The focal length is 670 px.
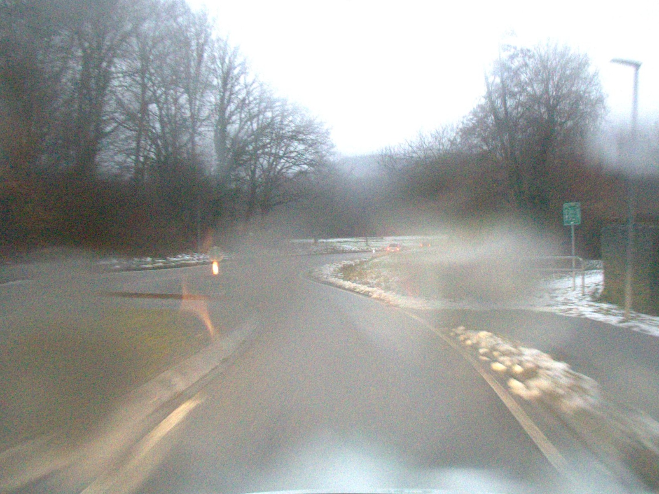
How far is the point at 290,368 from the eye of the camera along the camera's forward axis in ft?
27.9

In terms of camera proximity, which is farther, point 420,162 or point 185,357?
point 420,162

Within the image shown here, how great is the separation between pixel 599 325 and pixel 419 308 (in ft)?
19.7

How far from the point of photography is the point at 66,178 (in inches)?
1537

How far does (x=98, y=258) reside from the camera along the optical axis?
40.2 metres

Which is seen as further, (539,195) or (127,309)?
(539,195)

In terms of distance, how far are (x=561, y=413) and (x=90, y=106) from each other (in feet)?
133

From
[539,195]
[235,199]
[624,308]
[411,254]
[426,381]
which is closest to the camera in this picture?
[426,381]

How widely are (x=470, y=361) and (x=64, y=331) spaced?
6191 millimetres

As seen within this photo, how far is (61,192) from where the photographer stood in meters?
38.0

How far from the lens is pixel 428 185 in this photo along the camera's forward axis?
57.8m

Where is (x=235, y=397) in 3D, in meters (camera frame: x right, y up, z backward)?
(-0.97, -1.47, -6.85)

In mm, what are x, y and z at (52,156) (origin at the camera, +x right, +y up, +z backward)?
(-14392, 4506, -34956)

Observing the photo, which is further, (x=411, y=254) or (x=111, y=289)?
(x=411, y=254)

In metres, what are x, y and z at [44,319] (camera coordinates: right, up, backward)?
(-5.12, -1.24, -12.10)

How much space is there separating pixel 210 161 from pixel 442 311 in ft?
202

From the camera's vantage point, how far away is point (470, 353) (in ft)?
32.8

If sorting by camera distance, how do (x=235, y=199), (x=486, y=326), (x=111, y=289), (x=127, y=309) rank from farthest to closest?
1. (x=235, y=199)
2. (x=111, y=289)
3. (x=127, y=309)
4. (x=486, y=326)

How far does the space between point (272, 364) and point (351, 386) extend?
1.62m

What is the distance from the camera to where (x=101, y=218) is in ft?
147

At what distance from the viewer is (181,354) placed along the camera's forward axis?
8.59 metres

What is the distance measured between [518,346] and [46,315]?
8.49 meters

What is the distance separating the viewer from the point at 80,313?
512 inches
